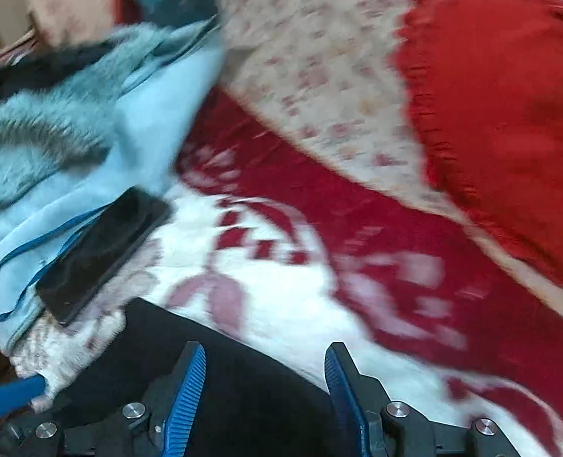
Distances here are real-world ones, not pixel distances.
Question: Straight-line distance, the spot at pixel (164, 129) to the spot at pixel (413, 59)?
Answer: 0.287 metres.

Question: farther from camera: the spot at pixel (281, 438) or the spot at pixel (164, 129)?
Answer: The spot at pixel (164, 129).

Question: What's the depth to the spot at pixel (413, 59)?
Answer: 0.271 metres.

